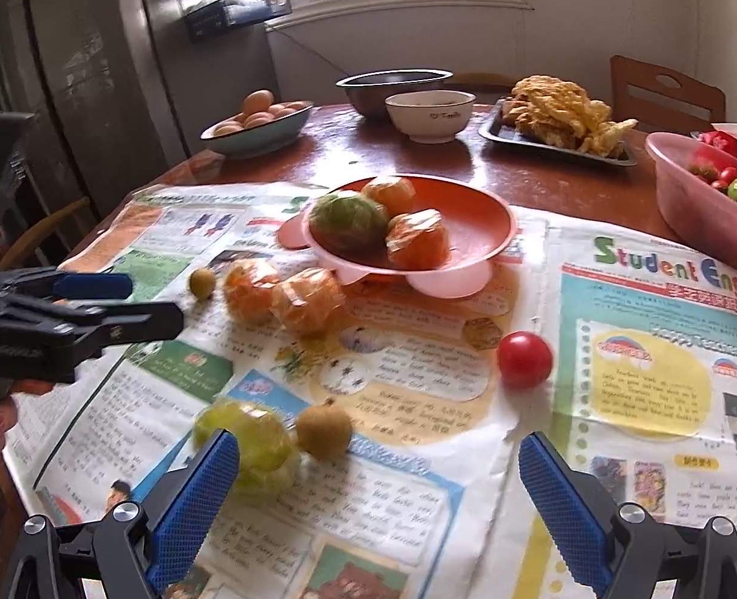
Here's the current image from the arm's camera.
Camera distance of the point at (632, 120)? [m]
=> 0.352
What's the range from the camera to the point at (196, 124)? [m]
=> 0.856
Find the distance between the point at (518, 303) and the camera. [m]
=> 0.213
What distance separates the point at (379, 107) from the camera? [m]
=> 0.517
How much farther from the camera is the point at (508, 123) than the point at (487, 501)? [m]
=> 0.361
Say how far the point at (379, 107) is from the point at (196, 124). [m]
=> 0.622
